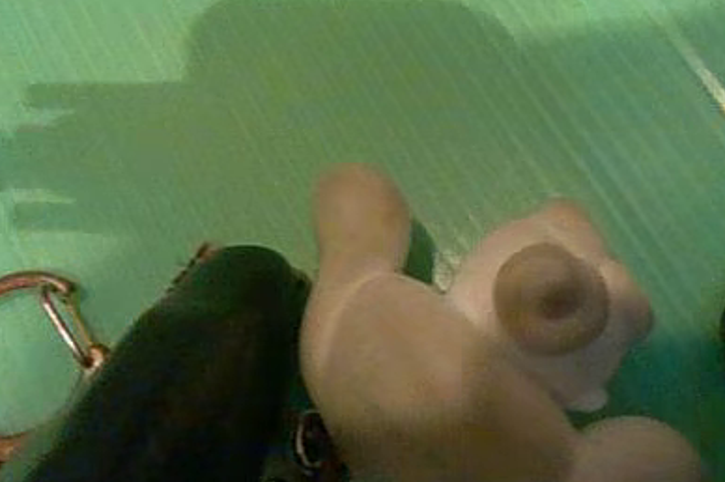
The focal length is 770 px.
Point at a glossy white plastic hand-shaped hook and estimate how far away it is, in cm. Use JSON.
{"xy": [443, 391], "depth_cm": 7.7}
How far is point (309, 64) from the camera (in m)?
0.118
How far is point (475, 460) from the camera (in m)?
0.078
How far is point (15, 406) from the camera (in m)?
0.104
